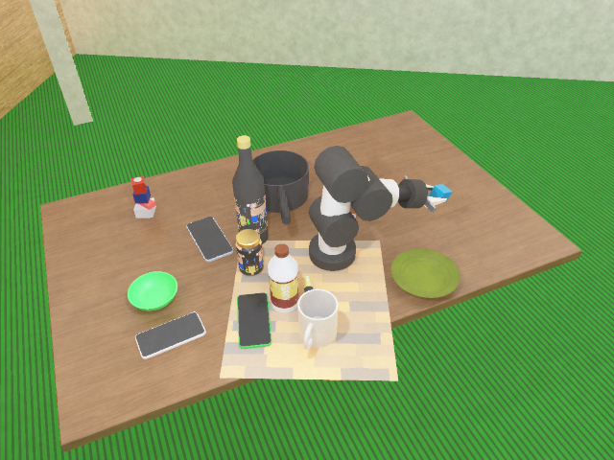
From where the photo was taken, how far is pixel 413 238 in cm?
135.6

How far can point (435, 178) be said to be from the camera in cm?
154.4

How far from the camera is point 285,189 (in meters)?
1.383

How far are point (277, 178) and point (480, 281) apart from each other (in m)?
0.644

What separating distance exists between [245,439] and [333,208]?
1.067 m

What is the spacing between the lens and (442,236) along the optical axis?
136.0 centimetres

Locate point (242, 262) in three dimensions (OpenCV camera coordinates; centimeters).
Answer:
(-15.4, 7.6, 122.8)

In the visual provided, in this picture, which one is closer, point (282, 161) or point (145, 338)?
point (145, 338)

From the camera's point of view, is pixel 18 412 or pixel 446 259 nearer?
pixel 446 259

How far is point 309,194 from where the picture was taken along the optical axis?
4.912 feet

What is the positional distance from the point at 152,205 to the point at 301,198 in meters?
0.412

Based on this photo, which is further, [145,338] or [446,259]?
[446,259]

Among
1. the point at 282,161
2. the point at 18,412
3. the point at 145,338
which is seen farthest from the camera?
the point at 18,412

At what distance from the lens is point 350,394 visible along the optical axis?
1958 millimetres

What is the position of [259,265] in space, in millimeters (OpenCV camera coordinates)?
(-115, 87, 1246)

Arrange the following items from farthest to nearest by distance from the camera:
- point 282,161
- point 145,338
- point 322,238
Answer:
point 282,161
point 322,238
point 145,338

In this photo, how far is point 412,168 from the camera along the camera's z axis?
1.585 metres

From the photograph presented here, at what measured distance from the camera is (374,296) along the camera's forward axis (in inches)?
47.63

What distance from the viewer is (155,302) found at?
1.197 meters

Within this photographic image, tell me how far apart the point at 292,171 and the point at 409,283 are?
1.670ft

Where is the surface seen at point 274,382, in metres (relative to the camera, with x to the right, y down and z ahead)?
(-0.124, 0.590, 1.994)

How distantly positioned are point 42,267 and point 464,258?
80.12 inches

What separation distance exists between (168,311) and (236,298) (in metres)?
0.159
